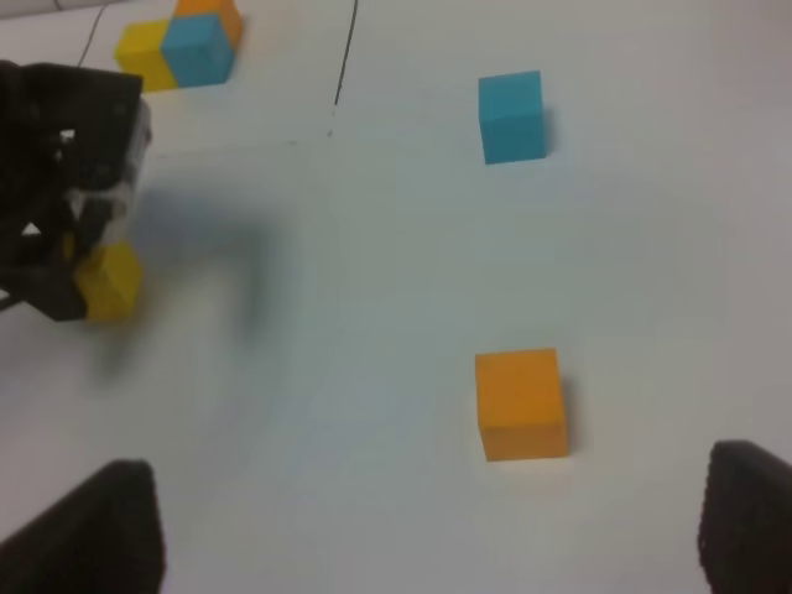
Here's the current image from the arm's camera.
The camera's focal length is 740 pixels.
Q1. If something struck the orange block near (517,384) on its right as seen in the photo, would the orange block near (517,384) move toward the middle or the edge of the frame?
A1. The middle

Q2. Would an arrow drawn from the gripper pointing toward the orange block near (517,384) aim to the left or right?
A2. Right

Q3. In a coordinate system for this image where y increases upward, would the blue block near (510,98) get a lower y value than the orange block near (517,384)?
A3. No

